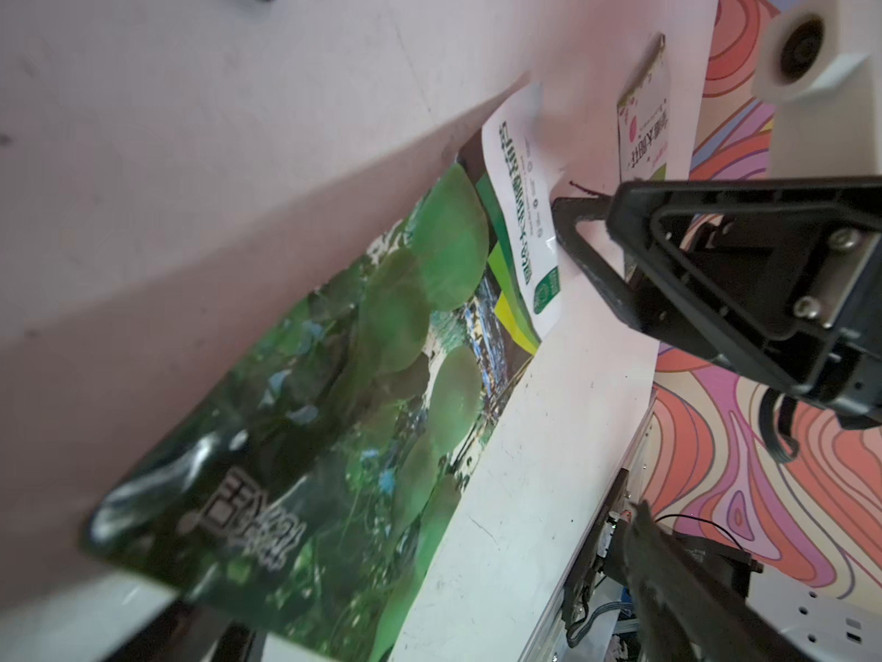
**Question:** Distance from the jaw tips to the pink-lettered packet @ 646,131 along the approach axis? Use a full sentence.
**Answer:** The remaining forward travel before the fingers are even with the pink-lettered packet @ 646,131 is 24.7cm.

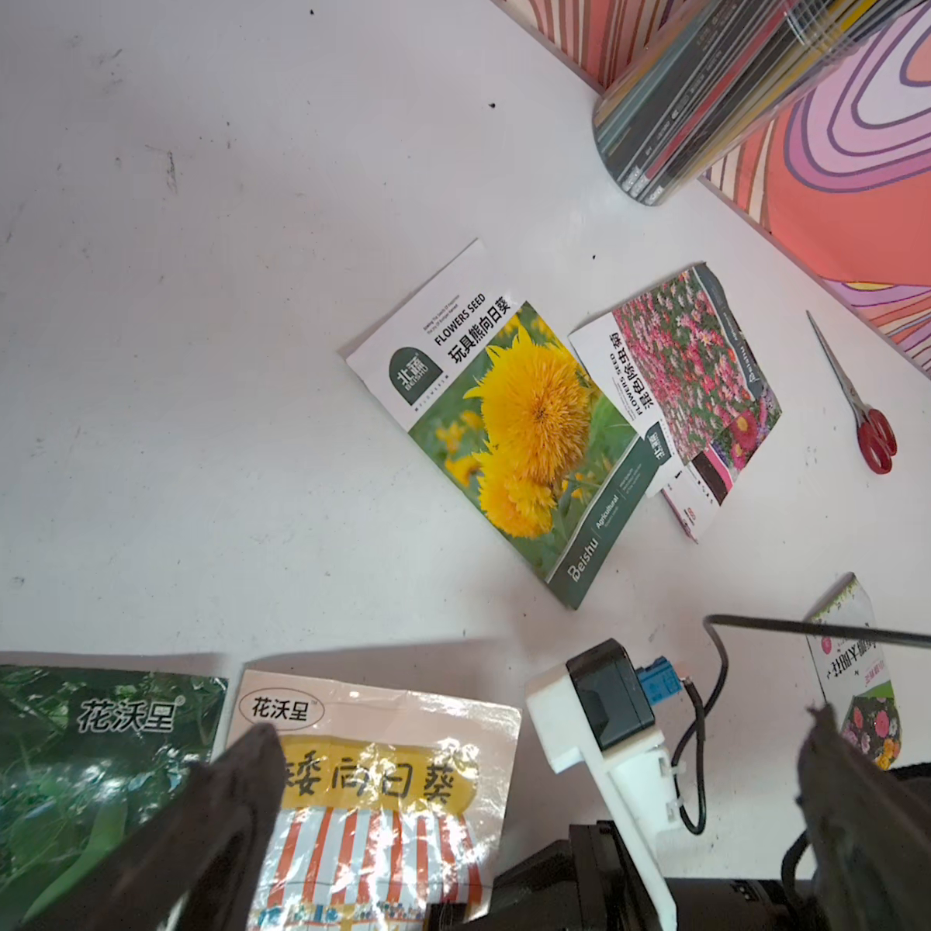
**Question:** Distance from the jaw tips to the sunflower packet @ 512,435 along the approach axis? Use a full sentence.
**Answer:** The remaining forward travel before the fingers are even with the sunflower packet @ 512,435 is 20.1cm.

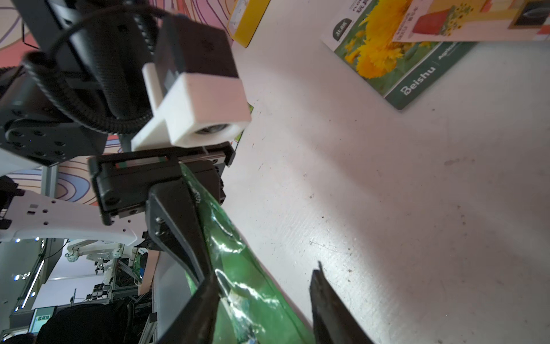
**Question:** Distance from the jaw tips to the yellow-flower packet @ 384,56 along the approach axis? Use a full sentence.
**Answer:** The remaining forward travel before the fingers are even with the yellow-flower packet @ 384,56 is 18.7cm.

